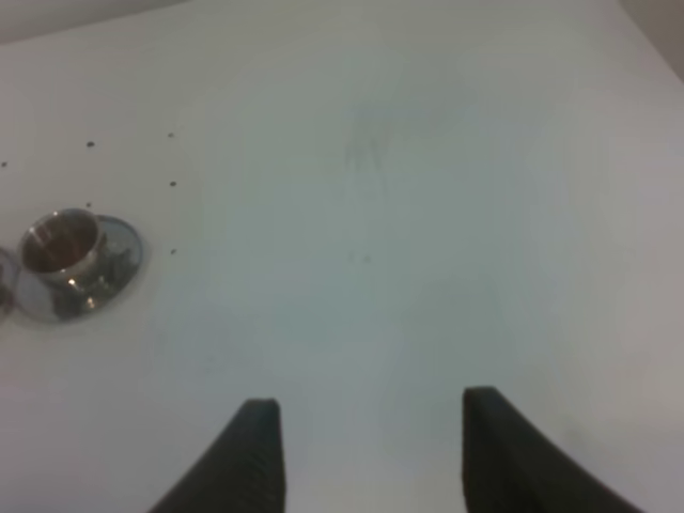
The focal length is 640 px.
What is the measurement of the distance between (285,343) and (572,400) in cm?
12.9

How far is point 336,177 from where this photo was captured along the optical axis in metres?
0.37

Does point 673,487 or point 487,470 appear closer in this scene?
point 487,470

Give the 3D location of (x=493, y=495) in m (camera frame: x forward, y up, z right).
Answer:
(0.097, -0.035, 0.023)

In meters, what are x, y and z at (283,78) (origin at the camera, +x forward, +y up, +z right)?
(0.439, 0.124, -0.038)

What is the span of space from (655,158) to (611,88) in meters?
0.06

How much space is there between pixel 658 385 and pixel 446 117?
19.8cm

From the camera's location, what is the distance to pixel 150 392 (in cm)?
29.8

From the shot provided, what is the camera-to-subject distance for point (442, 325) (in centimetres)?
30.2

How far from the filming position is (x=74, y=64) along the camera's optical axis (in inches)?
18.95

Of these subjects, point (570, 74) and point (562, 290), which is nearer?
point (562, 290)

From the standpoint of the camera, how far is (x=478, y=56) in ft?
1.41

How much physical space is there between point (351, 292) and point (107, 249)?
132mm

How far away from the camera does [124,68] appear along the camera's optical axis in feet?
1.54

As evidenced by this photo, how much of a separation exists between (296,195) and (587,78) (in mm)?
196

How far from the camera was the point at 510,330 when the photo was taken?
29.7cm

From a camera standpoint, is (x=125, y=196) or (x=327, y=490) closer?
(x=327, y=490)

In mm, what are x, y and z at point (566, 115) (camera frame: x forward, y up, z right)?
(383, 85, 134)

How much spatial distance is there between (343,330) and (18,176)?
0.791 ft

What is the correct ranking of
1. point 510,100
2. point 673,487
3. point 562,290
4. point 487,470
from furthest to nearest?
point 510,100 → point 562,290 → point 673,487 → point 487,470

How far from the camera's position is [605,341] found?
0.945 feet

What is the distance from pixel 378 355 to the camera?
29.6cm

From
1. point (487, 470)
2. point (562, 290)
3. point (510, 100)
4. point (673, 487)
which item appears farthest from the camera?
point (510, 100)
